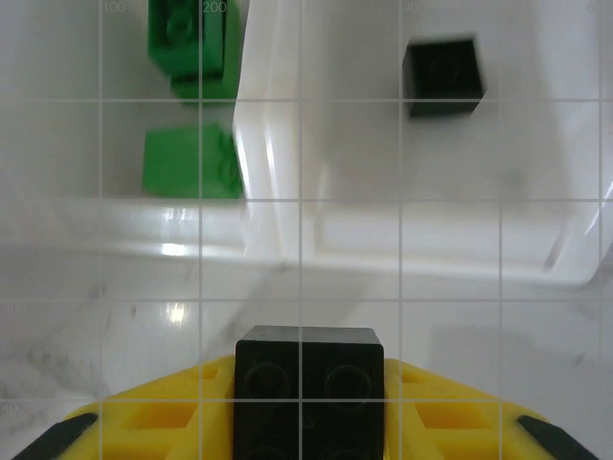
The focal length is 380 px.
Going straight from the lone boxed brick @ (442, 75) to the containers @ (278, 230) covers 0.107 m.
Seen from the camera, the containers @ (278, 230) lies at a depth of 0.148 m.
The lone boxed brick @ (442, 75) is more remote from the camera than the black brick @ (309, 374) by 0.098 m.
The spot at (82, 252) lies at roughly 0.218 m from the camera.
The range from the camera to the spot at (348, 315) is 0.183 m.
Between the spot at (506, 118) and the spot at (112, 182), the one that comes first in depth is the spot at (506, 118).
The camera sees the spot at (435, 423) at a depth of 0.072 m.
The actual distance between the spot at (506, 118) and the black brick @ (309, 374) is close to 0.174 m.
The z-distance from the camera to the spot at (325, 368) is 0.076 m.
